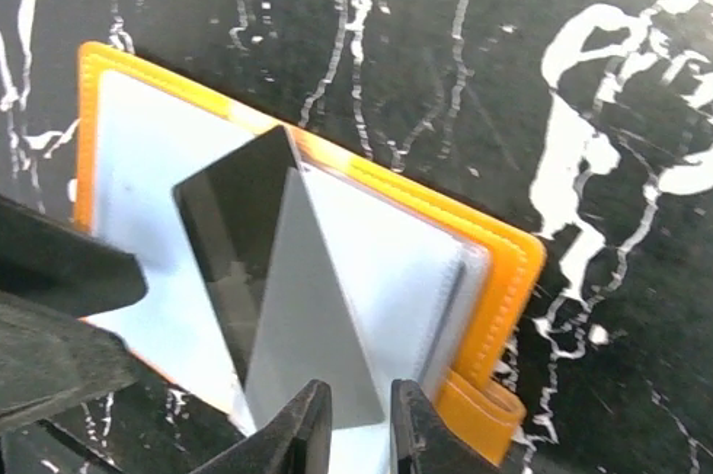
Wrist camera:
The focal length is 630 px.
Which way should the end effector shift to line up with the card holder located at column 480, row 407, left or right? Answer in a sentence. To line up with the card holder located at column 480, row 407, the gripper must shift right.
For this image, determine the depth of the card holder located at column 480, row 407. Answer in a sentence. Along the camera's viewing axis, the card holder located at column 480, row 407 is 6.5 inches out.
